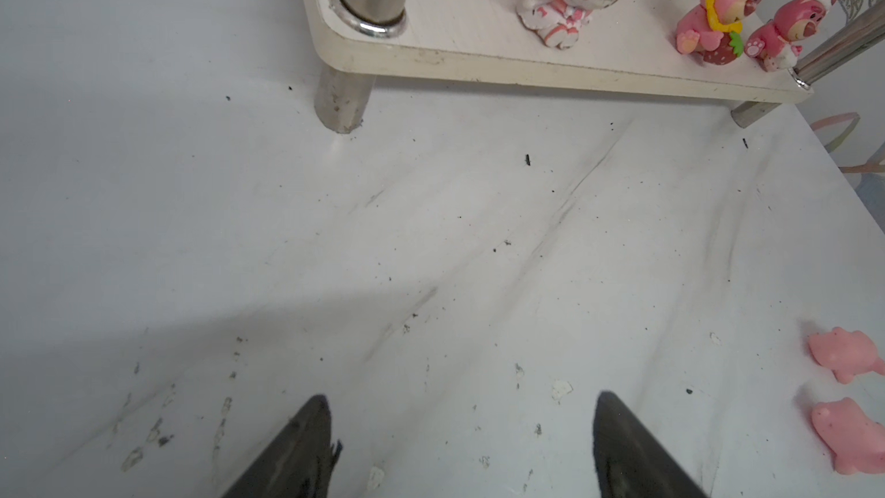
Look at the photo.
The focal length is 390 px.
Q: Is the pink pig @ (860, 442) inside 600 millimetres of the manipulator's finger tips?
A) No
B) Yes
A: B
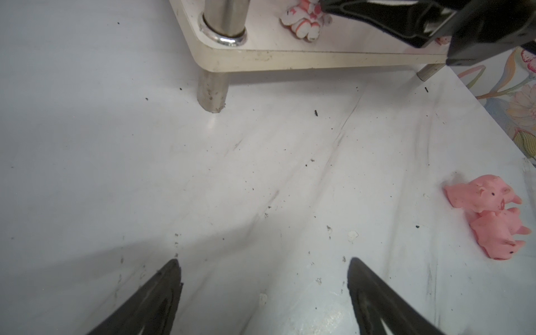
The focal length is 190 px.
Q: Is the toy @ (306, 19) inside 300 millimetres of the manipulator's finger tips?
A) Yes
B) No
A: A
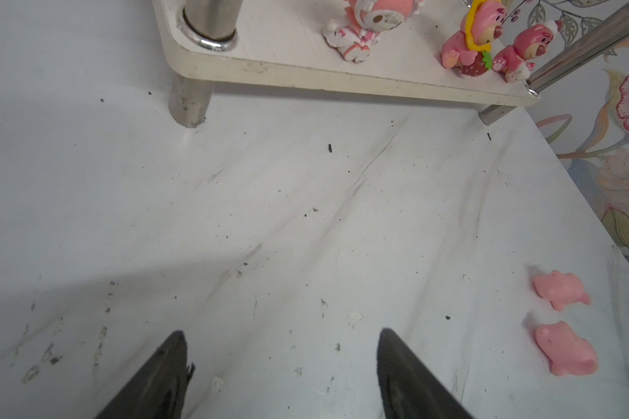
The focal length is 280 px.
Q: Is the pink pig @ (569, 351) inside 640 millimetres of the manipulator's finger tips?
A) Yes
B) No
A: A
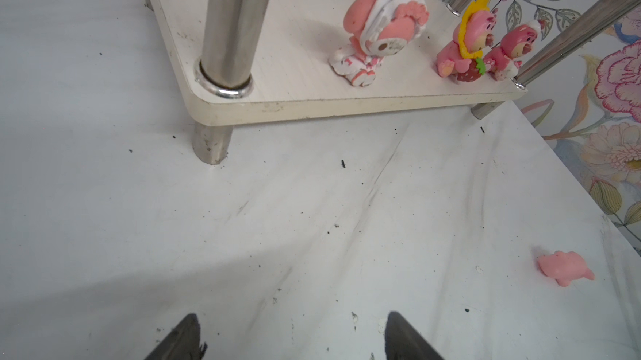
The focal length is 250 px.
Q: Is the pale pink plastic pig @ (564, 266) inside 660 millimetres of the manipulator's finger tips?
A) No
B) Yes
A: B
